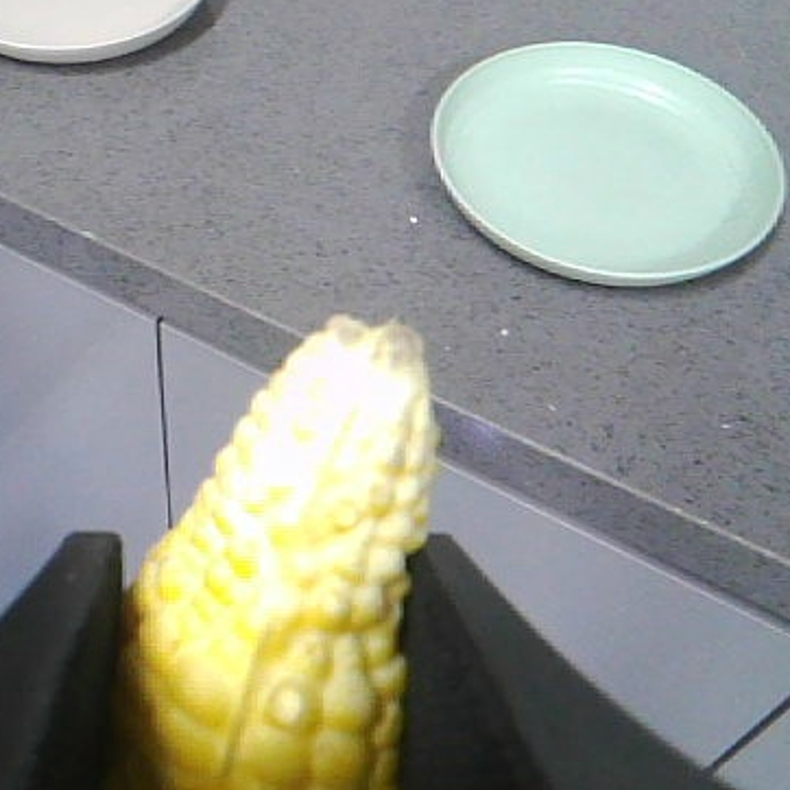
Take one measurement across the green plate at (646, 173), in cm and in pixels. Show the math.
Physical size ≈ 19.7 cm
Opposite edges: (434, 126), (781, 203)
Apparent size = √((781 - 434)² + (203 - 126)²) = 355 px
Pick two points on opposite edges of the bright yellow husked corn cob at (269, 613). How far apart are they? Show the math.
Physical size ≈ 2.8 cm
Opposite edges: (127, 602), (399, 623)
Apparent size = √((399 - 127)² + (623 - 602)²) = 273 px
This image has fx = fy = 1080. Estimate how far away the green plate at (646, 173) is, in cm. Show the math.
Depth = focal length × physical size / apparent size = 1080 × 19.7 / 355 = 59.9 cm
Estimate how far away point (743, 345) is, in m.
0.571
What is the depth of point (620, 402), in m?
0.547
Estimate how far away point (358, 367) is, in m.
0.118
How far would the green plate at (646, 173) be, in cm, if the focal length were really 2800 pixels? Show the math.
Depth = focal length × physical size / apparent size = 2800 × 19.7 / 355 = 155.4 cm
